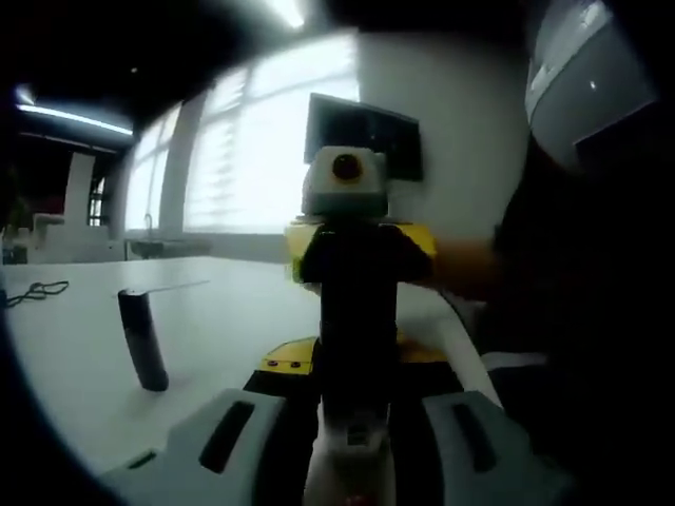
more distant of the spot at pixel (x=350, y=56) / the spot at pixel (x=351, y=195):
The spot at pixel (x=350, y=56).
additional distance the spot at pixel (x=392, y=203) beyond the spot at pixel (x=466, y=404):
116 cm.
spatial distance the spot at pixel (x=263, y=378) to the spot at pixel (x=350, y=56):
194 cm.
